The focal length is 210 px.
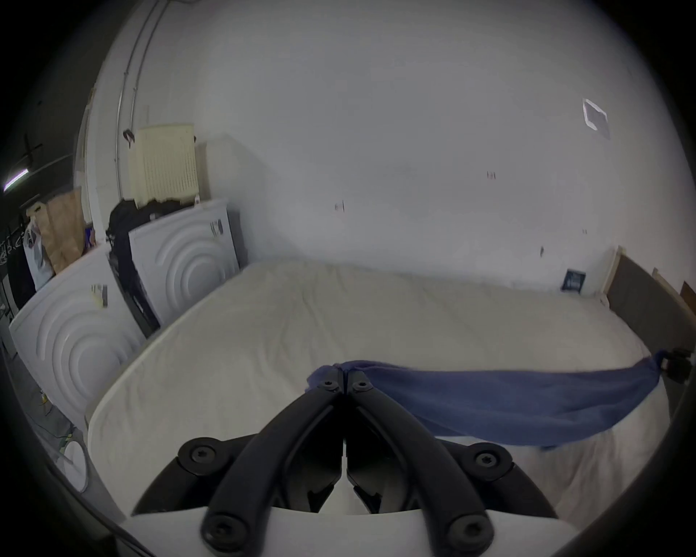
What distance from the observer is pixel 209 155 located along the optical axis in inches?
37.31

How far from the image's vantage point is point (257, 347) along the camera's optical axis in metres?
0.48

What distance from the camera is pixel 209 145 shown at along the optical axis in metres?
0.92

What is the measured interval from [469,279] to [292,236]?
906mm

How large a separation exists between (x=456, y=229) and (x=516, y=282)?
1.367 feet

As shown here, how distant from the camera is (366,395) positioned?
81 millimetres

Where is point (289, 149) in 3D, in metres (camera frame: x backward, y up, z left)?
(-0.828, 0.615, 0.280)

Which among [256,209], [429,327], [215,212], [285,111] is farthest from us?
[256,209]

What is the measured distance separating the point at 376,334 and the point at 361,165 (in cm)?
67.3

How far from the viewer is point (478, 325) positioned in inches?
21.25

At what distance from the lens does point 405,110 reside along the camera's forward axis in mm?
619

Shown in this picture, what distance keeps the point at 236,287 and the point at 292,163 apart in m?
0.62

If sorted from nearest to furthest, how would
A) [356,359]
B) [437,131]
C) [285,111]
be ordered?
[356,359] < [437,131] < [285,111]

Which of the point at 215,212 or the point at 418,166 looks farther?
the point at 215,212

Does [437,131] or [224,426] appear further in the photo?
[437,131]

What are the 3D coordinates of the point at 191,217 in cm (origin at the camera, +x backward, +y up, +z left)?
(-72.0, 27.9, 69.9)

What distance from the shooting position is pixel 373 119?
0.67 metres

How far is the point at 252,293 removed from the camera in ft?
2.30

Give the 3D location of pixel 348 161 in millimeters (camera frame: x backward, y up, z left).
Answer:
(-789, 505, 1)

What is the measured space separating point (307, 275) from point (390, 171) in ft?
1.79

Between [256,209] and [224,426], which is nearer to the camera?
[224,426]

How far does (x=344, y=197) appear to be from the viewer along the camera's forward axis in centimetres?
87.2

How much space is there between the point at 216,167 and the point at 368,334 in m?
1.28
